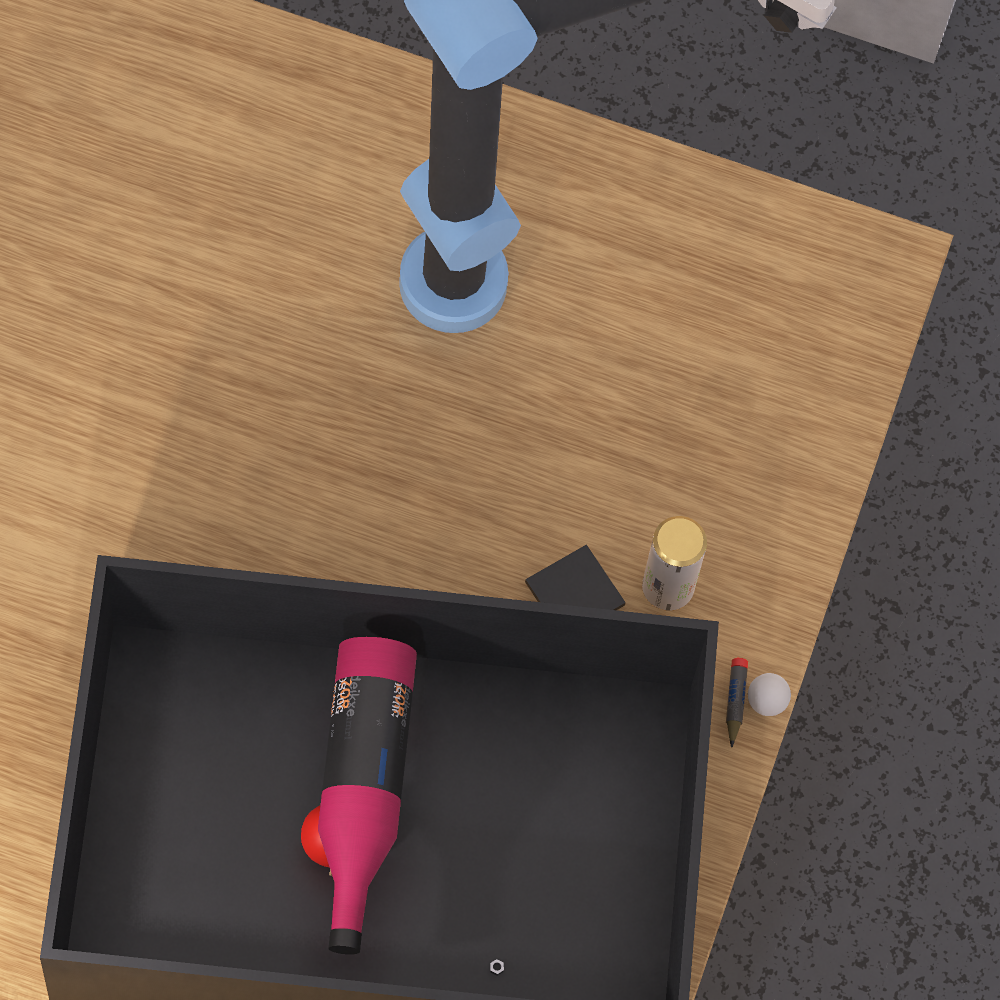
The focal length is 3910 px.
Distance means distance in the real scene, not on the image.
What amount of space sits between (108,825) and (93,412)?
441 millimetres

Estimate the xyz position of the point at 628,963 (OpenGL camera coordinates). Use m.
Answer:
(0.125, -0.451, -3.797)

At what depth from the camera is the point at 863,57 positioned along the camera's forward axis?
493.3 cm

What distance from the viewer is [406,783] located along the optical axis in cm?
385.3

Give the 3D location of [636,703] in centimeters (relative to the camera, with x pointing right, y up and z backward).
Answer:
(13.6, -20.3, -389.6)

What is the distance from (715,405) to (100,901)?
81.4 cm

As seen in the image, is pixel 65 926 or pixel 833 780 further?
pixel 833 780

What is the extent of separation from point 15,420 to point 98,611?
1.092ft

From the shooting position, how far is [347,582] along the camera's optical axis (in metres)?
3.750

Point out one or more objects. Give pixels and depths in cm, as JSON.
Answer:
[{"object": "marker", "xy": [736, 697], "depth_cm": 388.9}, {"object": "bottle", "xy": [364, 773], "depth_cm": 370.9}]

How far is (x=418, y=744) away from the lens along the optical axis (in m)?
3.868

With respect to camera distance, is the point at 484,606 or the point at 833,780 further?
the point at 833,780

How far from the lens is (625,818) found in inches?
151.62

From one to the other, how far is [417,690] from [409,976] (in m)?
0.292

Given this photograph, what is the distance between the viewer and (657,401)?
4.022 metres

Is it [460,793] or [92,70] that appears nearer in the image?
[460,793]

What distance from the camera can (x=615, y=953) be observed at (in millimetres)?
3800

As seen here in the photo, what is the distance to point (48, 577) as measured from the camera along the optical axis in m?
3.917
